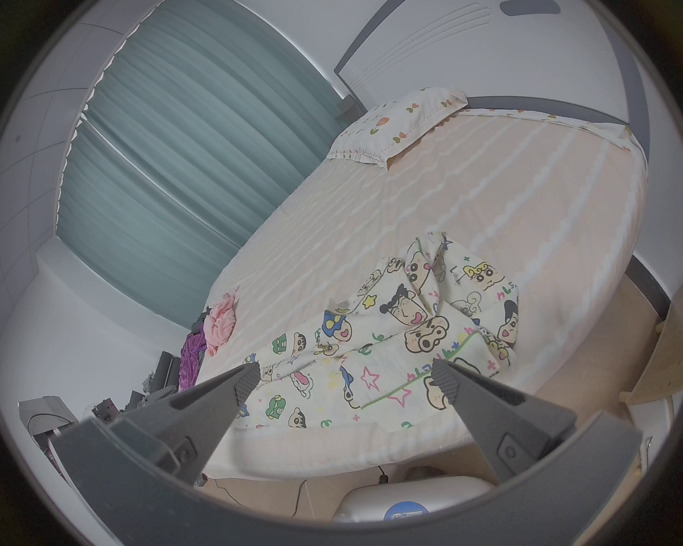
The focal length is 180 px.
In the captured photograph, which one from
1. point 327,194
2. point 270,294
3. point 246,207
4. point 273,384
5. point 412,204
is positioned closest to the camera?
point 273,384

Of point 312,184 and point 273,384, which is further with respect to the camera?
point 312,184

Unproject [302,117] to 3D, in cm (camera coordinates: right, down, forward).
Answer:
(-32.2, -128.7, 122.0)

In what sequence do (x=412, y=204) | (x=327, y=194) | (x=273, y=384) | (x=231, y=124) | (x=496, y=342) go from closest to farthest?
(x=496, y=342) → (x=273, y=384) → (x=412, y=204) → (x=327, y=194) → (x=231, y=124)

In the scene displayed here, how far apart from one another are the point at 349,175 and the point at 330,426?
731 millimetres

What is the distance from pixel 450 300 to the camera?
201 mm

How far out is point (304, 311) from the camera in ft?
1.241

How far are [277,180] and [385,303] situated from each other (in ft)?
5.357

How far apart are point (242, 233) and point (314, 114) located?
127.7cm

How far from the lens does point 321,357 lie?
0.760ft

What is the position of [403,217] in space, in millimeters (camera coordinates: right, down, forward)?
(120, -107, 332)

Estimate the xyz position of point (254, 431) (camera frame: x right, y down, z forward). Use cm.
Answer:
(-16.8, 30.7, 26.8)

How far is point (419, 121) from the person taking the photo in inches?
17.10

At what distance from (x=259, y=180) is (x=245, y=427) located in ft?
5.525

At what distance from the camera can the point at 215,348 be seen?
61.5 centimetres

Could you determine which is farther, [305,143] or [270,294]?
[305,143]

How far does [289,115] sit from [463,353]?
1789 mm

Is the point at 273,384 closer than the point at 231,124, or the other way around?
the point at 273,384

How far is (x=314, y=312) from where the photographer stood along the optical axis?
35.6 centimetres

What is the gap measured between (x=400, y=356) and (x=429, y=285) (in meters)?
0.082

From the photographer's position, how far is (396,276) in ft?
0.735

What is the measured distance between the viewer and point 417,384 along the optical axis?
0.147 metres

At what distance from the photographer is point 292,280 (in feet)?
1.581
